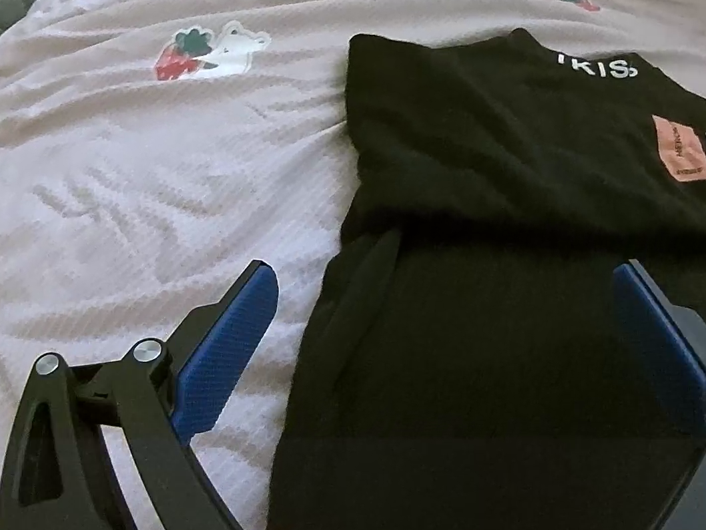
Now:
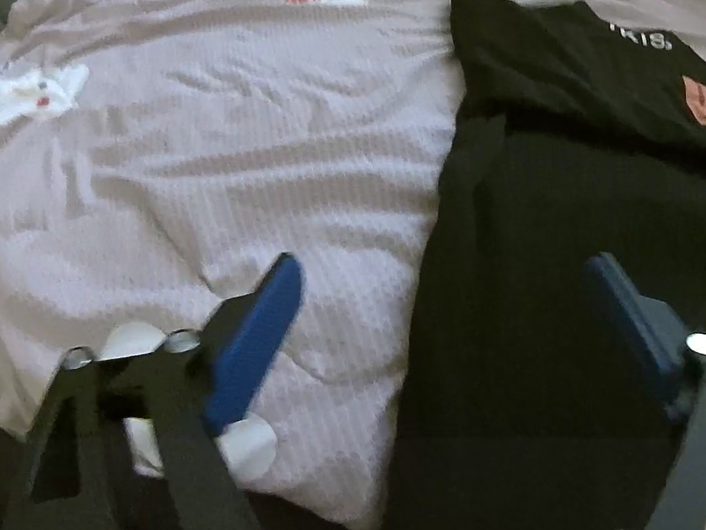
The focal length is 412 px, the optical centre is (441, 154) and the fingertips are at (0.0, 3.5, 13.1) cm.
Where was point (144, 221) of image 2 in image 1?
[4, 392]
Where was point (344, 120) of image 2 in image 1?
[192, 256]
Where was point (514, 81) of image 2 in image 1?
[414, 175]
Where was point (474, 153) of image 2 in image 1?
[341, 311]
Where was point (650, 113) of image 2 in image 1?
[609, 190]
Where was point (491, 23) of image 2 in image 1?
[393, 83]
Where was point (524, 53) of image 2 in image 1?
[434, 124]
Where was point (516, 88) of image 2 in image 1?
[417, 186]
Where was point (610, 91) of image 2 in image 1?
[552, 166]
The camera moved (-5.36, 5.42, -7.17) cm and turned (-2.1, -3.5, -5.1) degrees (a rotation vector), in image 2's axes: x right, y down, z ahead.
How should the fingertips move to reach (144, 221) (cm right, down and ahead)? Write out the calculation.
Same point in image 1: (4, 392)
Lens distortion: too large to triangulate
Estimated depth ≈ 16.3 cm
Right of the camera ≈ -14.7 cm
Down from the camera ≈ 3.3 cm
Offset = (right, down, depth) − fingertips = (-14.7, 3.3, 16.3) − (0.0, 3.5, 13.1) = (-14.7, -0.2, 3.2) cm
If I closed now, would that point be between the fingertips? no
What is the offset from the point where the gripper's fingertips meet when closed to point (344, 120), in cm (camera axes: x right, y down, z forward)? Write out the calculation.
Same point in image 1: (192, 256)
Lens distortion: too large to triangulate
Estimated depth ≈ 25.0 cm
Right of the camera = (x − centre x) × depth / focal length = (344 − 441) × 25.0 / 412 = -5.9 cm
Down from the camera = (y − centre y) × depth / focal length = (120 − 154) × 25.0 / 412 = -2.1 cm
Offset = (right, down, depth) − fingertips = (-5.9, -2.1, 25.0) − (0.0, 3.5, 13.1) = (-5.9, -5.6, 11.9) cm
If I closed now, would that point be between the fingertips? no
